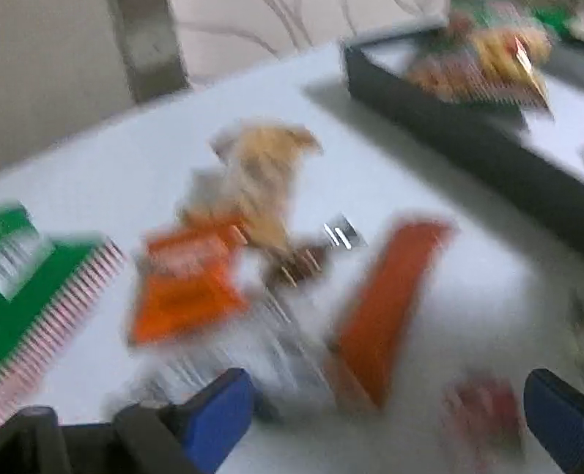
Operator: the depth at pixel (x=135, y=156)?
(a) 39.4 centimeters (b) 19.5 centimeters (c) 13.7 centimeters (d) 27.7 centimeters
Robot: a
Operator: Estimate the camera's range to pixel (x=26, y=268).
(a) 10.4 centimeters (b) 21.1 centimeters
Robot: b
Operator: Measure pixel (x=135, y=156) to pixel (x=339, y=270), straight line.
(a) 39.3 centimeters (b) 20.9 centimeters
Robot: b
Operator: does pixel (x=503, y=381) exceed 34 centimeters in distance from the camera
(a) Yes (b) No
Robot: b
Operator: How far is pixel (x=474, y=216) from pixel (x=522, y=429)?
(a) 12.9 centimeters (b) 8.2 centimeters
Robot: a
